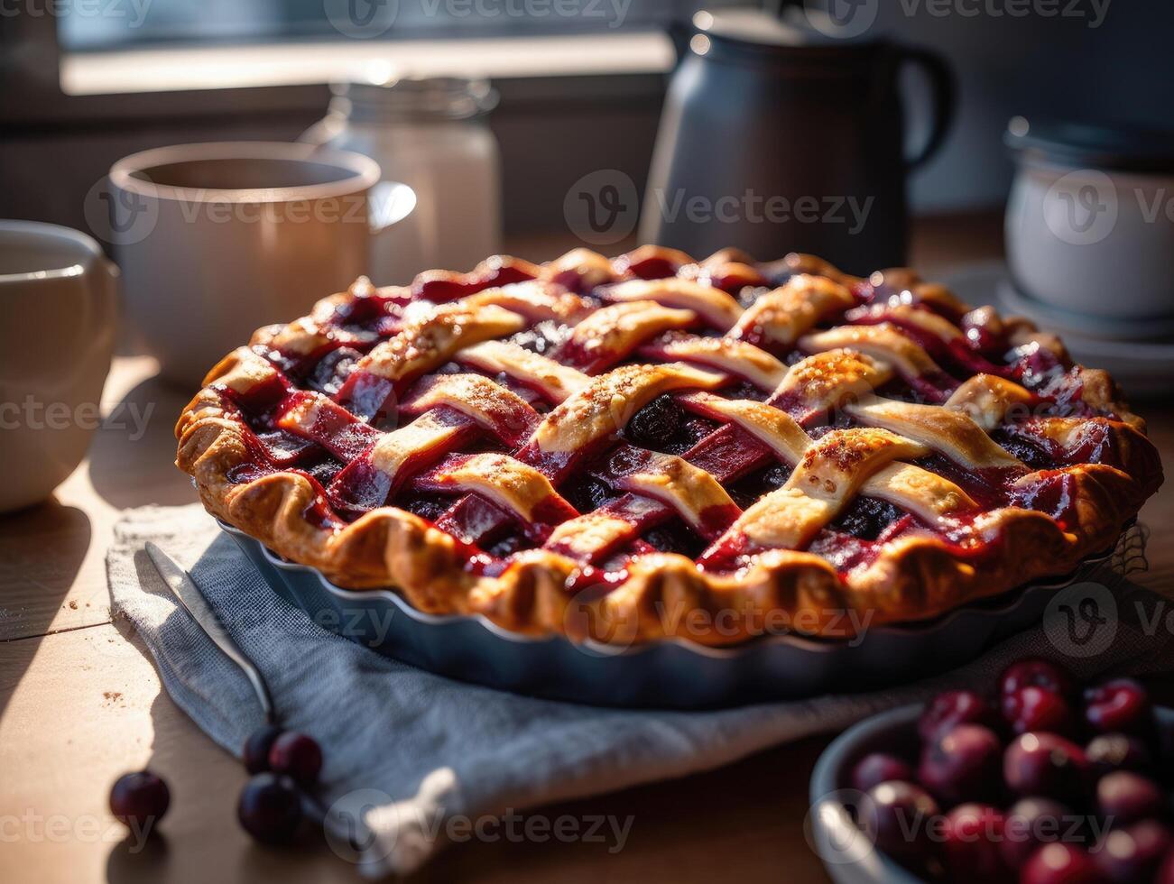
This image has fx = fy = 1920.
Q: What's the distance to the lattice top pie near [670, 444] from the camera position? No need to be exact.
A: About 56cm.
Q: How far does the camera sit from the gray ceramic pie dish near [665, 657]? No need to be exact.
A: About 47cm.
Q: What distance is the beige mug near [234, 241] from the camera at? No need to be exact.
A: About 69cm.
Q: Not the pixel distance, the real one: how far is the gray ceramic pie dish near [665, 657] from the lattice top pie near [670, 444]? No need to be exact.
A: About 10cm.
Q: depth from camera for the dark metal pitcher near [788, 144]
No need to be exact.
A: About 75cm.
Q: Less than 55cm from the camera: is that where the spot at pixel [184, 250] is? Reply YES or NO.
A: NO.
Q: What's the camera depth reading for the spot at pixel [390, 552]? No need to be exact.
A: About 49cm.
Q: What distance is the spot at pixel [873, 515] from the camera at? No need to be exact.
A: About 52cm.
